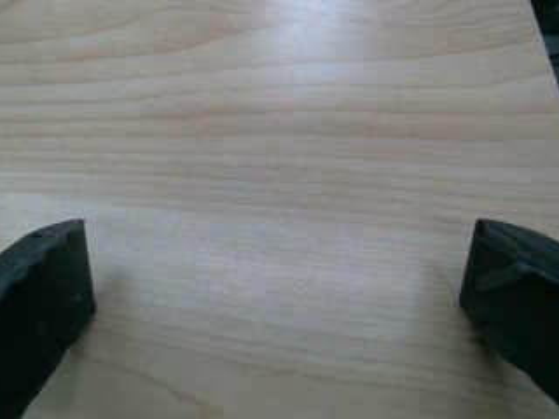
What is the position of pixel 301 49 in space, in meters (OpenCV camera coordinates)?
(0.008, -0.058, 0.138)

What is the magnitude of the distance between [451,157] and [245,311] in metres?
0.08

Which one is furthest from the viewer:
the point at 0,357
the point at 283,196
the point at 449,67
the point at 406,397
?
the point at 449,67

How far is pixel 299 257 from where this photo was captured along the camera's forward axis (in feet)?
0.34

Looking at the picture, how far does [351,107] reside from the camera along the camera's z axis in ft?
0.42

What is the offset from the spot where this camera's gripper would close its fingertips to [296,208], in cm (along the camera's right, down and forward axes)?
(0.6, -0.7, -0.3)

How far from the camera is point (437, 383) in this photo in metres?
0.09

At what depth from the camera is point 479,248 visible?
0.08 metres

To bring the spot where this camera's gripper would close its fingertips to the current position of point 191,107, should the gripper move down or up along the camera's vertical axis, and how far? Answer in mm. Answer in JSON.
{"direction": "up", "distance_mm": 40}

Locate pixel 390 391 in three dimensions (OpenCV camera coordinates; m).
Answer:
(0.026, 0.042, 0.091)

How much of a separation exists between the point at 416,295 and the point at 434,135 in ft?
0.17

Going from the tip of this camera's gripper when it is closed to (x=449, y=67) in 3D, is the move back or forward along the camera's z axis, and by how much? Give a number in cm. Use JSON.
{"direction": "forward", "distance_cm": 2.6}

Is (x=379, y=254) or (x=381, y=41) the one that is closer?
(x=379, y=254)

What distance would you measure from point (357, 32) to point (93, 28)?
0.324ft

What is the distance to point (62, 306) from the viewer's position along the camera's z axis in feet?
0.23

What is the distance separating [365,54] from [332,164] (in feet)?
0.16

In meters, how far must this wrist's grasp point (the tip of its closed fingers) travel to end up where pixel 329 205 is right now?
0.02

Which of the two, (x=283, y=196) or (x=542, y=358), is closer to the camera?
(x=542, y=358)

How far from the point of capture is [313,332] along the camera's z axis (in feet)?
0.31

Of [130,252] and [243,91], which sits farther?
[243,91]

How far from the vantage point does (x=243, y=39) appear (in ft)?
0.46

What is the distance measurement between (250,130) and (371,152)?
3.8 cm

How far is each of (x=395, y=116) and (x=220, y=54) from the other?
64 millimetres

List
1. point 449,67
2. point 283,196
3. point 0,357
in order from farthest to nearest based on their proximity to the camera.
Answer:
point 449,67, point 283,196, point 0,357

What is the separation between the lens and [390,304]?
100mm

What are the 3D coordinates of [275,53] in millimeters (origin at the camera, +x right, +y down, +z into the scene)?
(-2, -56, 136)

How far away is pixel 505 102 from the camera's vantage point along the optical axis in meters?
0.13
